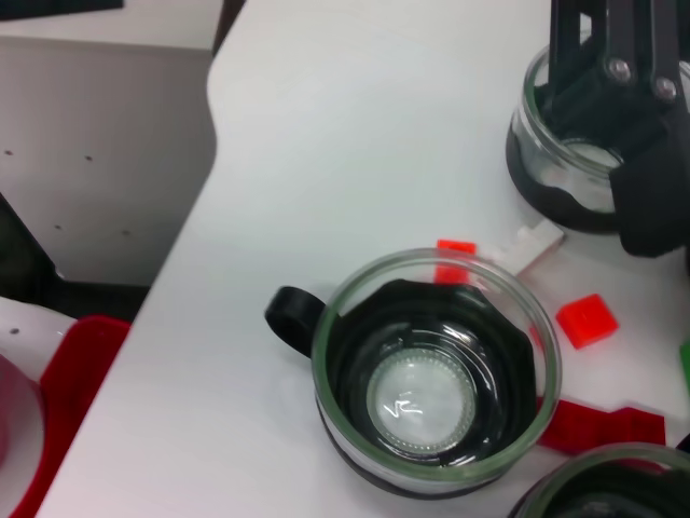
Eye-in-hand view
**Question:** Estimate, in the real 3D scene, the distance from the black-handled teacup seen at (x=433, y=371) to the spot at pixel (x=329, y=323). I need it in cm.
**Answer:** Around 5.1 centimetres

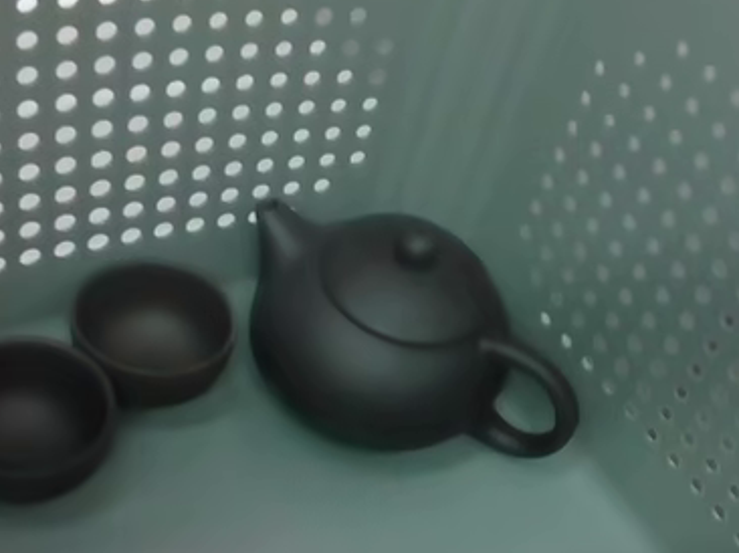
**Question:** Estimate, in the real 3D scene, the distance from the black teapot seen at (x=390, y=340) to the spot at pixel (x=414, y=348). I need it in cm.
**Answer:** Around 0.8 centimetres

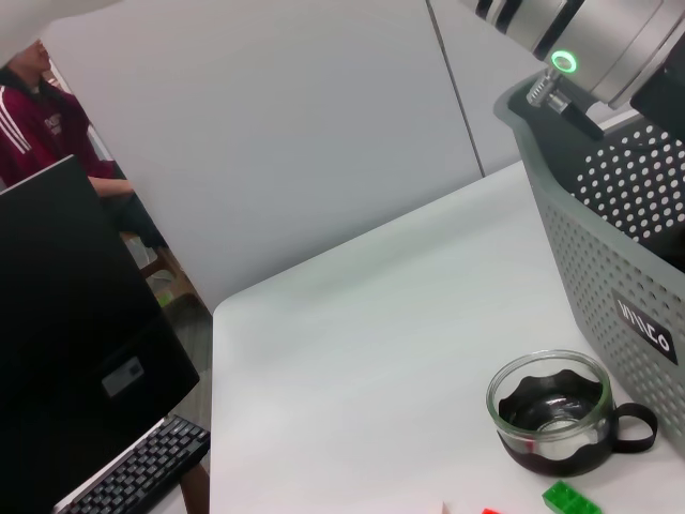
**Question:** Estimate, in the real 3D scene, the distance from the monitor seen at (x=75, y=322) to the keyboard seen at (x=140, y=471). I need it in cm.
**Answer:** Around 25.8 centimetres

